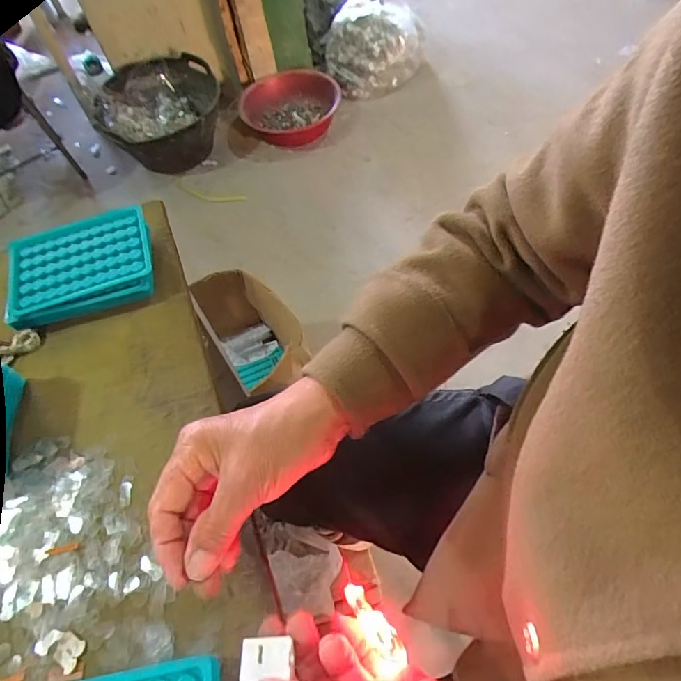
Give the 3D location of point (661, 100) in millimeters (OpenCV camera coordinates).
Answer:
(120, -90, 174)

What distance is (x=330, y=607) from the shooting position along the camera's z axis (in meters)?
0.579

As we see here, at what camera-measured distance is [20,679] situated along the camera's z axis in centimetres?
28.4

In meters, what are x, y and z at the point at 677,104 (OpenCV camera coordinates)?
(0.123, -0.086, 0.170)

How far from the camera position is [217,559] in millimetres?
258

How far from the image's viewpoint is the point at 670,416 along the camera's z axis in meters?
0.175

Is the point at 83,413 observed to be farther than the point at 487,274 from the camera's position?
Yes

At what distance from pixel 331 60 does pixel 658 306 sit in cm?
182.5

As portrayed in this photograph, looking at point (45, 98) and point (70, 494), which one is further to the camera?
point (45, 98)

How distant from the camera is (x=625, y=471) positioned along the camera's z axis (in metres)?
0.185

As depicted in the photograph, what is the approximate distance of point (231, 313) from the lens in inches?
42.97

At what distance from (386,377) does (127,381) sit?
0.747 feet

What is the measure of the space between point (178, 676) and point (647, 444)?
0.279m

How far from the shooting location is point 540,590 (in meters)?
0.206

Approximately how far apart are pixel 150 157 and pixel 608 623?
5.455 ft

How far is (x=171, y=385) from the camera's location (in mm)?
386

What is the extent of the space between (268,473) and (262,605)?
101 millimetres

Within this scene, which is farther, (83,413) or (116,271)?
(116,271)

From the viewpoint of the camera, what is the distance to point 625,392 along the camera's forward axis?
181 mm

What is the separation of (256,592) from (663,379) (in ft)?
0.865

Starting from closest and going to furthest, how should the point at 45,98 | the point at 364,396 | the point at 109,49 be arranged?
1. the point at 364,396
2. the point at 109,49
3. the point at 45,98

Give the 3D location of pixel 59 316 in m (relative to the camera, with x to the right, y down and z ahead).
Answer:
(-0.254, -0.022, 0.420)

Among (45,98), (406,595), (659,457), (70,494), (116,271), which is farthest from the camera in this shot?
(45,98)
